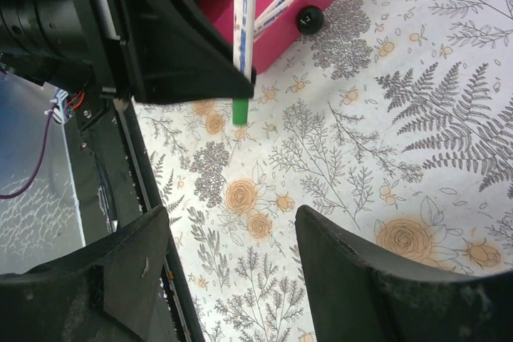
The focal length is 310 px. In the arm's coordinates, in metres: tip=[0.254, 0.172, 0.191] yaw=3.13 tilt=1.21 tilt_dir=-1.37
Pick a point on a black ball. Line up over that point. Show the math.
Black ball: at (311, 16)
Spot straight below the gripper: (324, 237)
Offset right in the image ≈ 0.014 m, after correcting for the viewing angle (in raw pixels, the point is left of the landing spot)
Offset up in the image ≈ 0.232 m
Image right, in the arm's axes = (cos(yaw), sin(yaw)) = (cos(3.13), sin(3.13)) = (-1.000, 0.012)
Image up, in the arm's axes = (-sin(yaw), cos(yaw)) = (-0.012, -1.000)
Move = offset right × image right + offset up × image up = 0.014 × (-1.000, 0.012) + 0.232 × (-0.012, -1.000) = (-0.017, -0.232) m
Target = tip + move = (0.254, 0.172) + (-0.017, -0.232) = (0.237, -0.060) m
Length of the move = √((-0.017)² + (-0.232)²) = 0.233 m
Lined up to begin with (within 0.02 m)? 0.233 ≥ 0.02, so no
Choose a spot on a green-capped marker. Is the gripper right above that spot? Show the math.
Green-capped marker: at (239, 102)
Spot straight below the gripper: (324, 237)
Offset right in the image ≈ -0.027 m
Offset up in the image ≈ 0.097 m
Image right, in the arm's axes = (cos(yaw), sin(yaw)) = (cos(3.13), sin(3.13)) = (-1.000, 0.012)
Image up, in the arm's axes = (-sin(yaw), cos(yaw)) = (-0.012, -1.000)
Move = offset right × image right + offset up × image up = -0.027 × (-1.000, 0.012) + 0.097 × (-0.012, -1.000) = (0.026, -0.097) m
Target = tip + move = (0.254, 0.172) + (0.026, -0.097) = (0.280, 0.075) m
Length of the move = √(0.026² + (-0.097)²) = 0.100 m
Lined up (within 0.02 m)? 0.100 ≥ 0.02, so no
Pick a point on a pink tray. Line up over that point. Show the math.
Pink tray: at (281, 33)
Spot straight below the gripper: (324, 237)
Offset right in the image ≈ -0.021 m
Offset up in the image ≈ 0.226 m
Image right, in the arm's axes = (cos(yaw), sin(yaw)) = (cos(3.13), sin(3.13)) = (-1.000, 0.012)
Image up, in the arm's axes = (-sin(yaw), cos(yaw)) = (-0.012, -1.000)
Move = offset right × image right + offset up × image up = -0.021 × (-1.000, 0.012) + 0.226 × (-0.012, -1.000) = (0.018, -0.226) m
Target = tip + move = (0.254, 0.172) + (0.018, -0.226) = (0.272, -0.054) m
Length of the move = √(0.018² + (-0.226)²) = 0.227 m
Lined up to begin with (within 0.02 m)? 0.227 ≥ 0.02, so no
